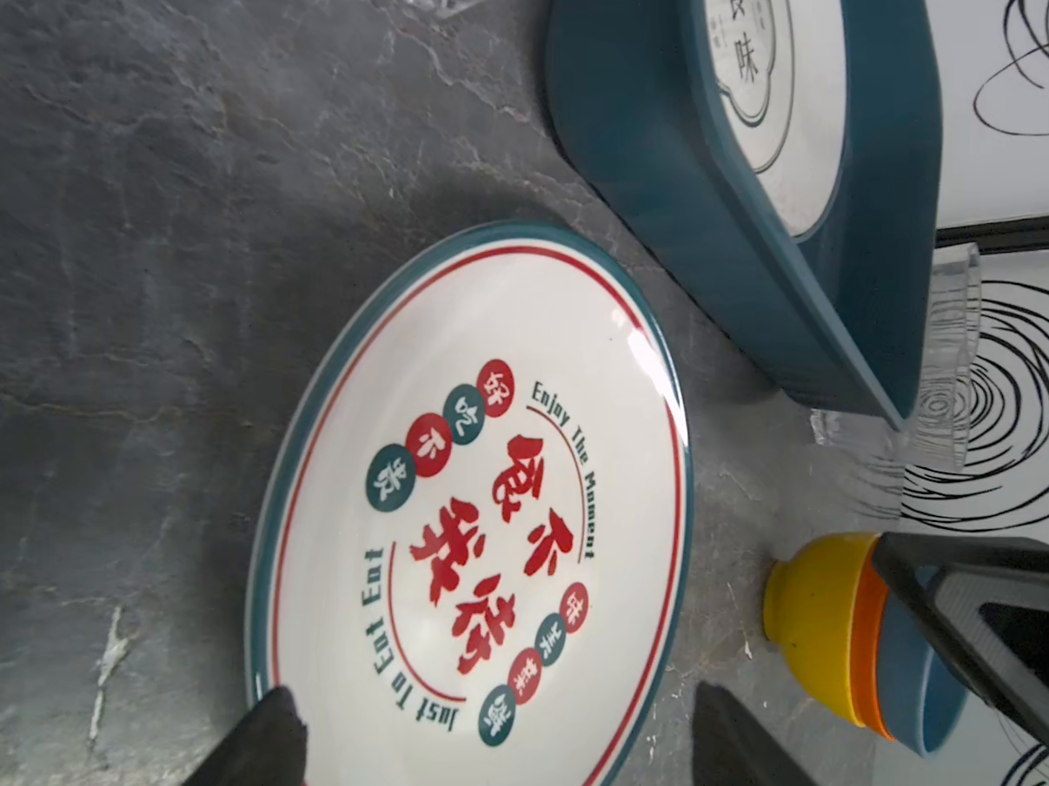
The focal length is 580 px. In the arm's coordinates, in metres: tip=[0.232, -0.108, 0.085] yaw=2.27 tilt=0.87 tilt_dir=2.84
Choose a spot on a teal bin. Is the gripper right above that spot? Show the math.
Teal bin: pixel (821, 301)
Going straight down, the gripper lands at: (304, 599)
Error right in the image ≈ 0.194 m
Error up in the image ≈ 0.074 m
Image right, in the arm's axes = (cos(yaw), sin(yaw)) = (cos(2.27), sin(2.27)) = (-0.644, 0.765)
Image up, in the arm's axes = (-sin(yaw), cos(yaw)) = (-0.765, -0.644)
Move = error right × image right + error up × image up = 0.194 × (-0.644, 0.765) + 0.074 × (-0.765, -0.644) = (-0.182, 0.101) m
Goal = tip + move = (0.232, -0.108) + (-0.182, 0.101) = (0.050, -0.007) m
Distance to move = √((-0.182)² + 0.101²) = 0.208 m
Lined up (within 0.02 m)? 0.208 ≥ 0.02, so no
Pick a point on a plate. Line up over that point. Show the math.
Plate: pixel (474, 533)
Going straight down, the gripper lands at: (304, 599)
Error right in the image ≈ 0.066 m
Error up in the image ≈ -0.002 m
Image right, in the arm's axes = (cos(yaw), sin(yaw)) = (cos(2.27), sin(2.27)) = (-0.644, 0.765)
Image up, in the arm's axes = (-sin(yaw), cos(yaw)) = (-0.765, -0.644)
Move = error right × image right + error up × image up = 0.066 × (-0.644, 0.765) + (-0.002) × (-0.765, -0.644) = (-0.041, 0.052) m
Goal = tip + move = (0.232, -0.108) + (-0.041, 0.052) = (0.191, -0.056) m
Distance to move = √((-0.041)² + 0.052²) = 0.066 m
Lined up before the move (within 0.02 m)? 0.066 ≥ 0.02, so no
